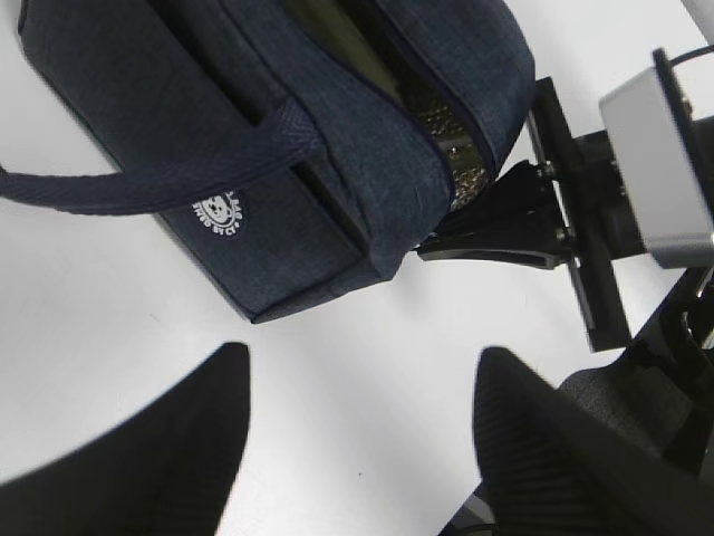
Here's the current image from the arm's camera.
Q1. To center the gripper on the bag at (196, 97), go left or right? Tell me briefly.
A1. It's left for the bag at (196, 97).

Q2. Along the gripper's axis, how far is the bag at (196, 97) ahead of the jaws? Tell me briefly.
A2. About 15.4 cm along the axis.

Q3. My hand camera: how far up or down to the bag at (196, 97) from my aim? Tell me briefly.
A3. Target offset 4.8 cm up.

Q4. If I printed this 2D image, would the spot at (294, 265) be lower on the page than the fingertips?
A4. No.

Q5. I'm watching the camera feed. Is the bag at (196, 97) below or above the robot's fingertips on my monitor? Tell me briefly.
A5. The bag at (196, 97) appears above the robot's fingertips in the camera image.

